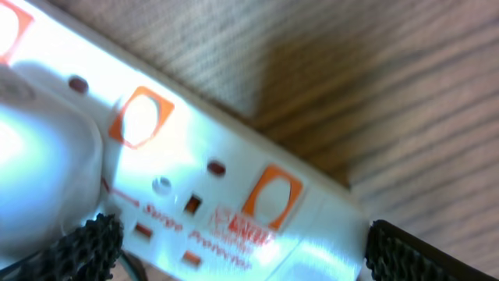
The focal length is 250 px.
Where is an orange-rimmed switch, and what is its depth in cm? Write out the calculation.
Location: (276, 179)
Edge pixels: (255, 186), (292, 208)
Span in the image = √((292 - 255)² + (208 - 186)²) = 43 px
True span ≈ 1.6 cm
Distance from the camera = focal length × true span / span in the image = 250 × 1.6 / 43 = 9.3 cm
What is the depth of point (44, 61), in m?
0.083
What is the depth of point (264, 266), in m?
0.096
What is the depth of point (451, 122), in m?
0.101
